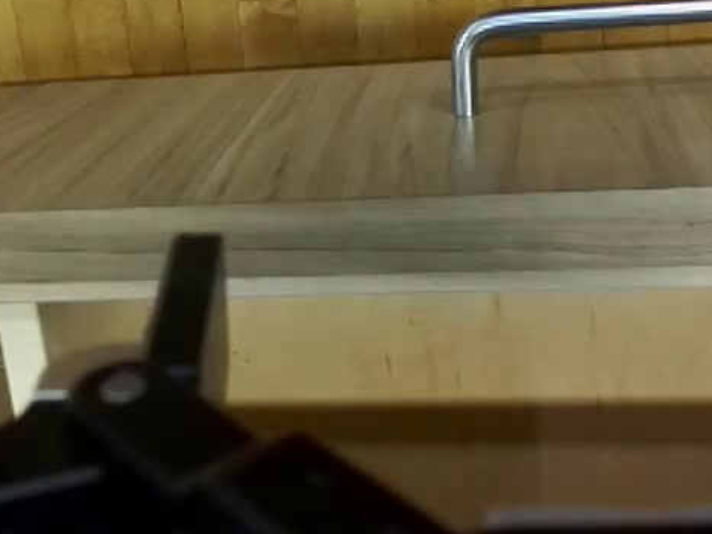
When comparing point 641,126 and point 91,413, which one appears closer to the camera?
point 91,413

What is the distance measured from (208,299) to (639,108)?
0.790 feet

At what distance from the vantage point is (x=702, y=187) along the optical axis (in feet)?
0.915

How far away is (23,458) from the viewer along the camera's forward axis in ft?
0.375

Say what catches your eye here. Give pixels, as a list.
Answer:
- metal handle (647, 11)

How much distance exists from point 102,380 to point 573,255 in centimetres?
19.0

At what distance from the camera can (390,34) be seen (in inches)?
41.60

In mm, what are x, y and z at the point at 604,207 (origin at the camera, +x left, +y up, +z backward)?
(-62, 16, -282)

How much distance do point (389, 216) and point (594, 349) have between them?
0.135 metres

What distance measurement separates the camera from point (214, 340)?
136 millimetres

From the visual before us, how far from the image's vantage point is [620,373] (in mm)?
394

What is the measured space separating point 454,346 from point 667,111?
111 millimetres

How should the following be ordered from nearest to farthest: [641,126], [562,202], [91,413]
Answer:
[91,413]
[562,202]
[641,126]

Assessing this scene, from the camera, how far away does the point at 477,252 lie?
0.288 metres

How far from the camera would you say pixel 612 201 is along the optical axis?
281mm

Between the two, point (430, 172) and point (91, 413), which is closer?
point (91, 413)

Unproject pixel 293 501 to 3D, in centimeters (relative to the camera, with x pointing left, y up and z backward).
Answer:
(0.5, -1.9, -9.3)

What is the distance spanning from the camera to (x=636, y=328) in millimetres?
388
